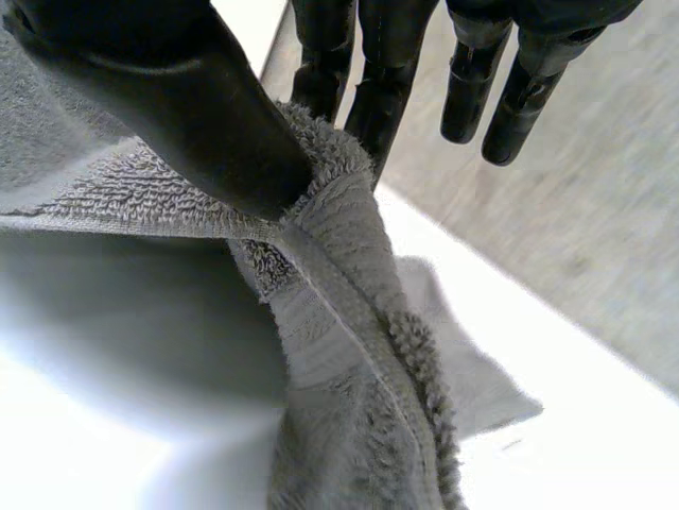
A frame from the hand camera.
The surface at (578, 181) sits 58.2 cm from the camera.
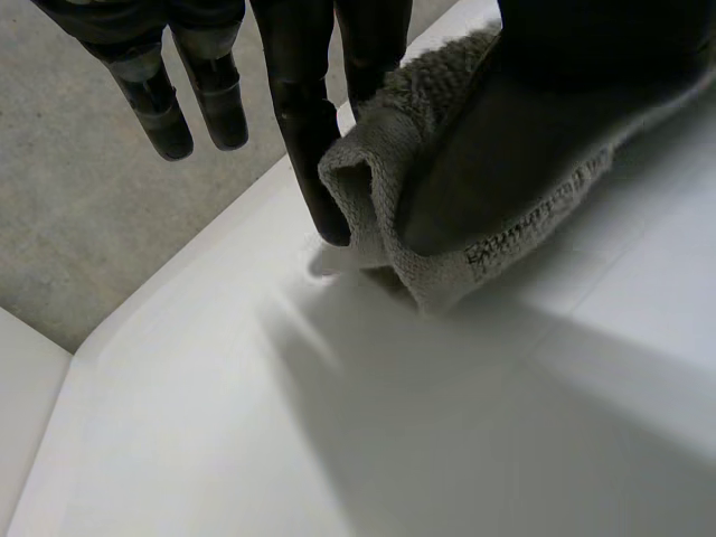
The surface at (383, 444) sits 15.3 cm from the camera.
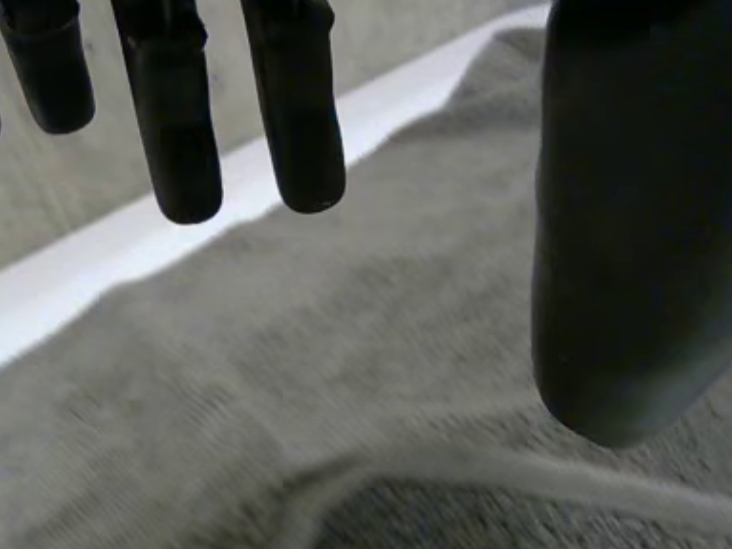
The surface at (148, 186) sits 77.2 cm from the camera.
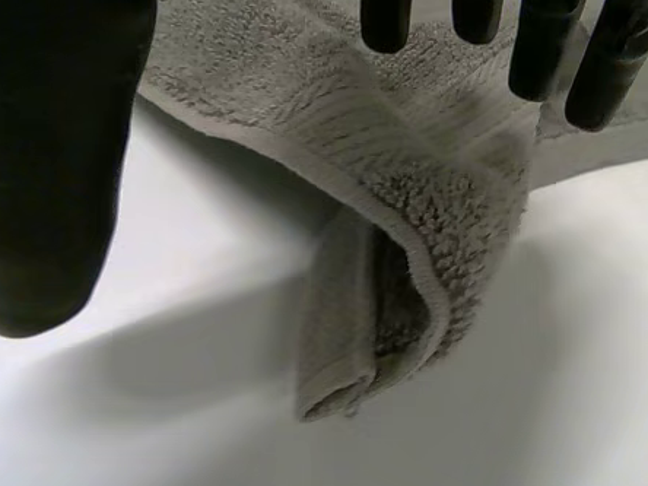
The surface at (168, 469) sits 14.1 cm from the camera.
